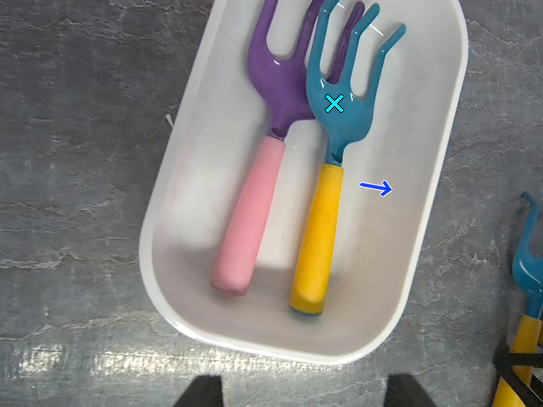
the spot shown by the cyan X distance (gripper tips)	19.5 centimeters
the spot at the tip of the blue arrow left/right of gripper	right
